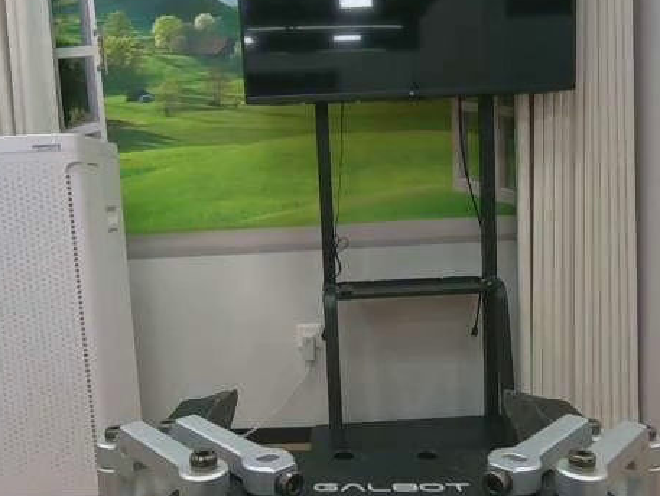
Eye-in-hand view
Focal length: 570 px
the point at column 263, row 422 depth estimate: 2.0m
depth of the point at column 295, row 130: 1.9m
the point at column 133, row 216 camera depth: 2.0m
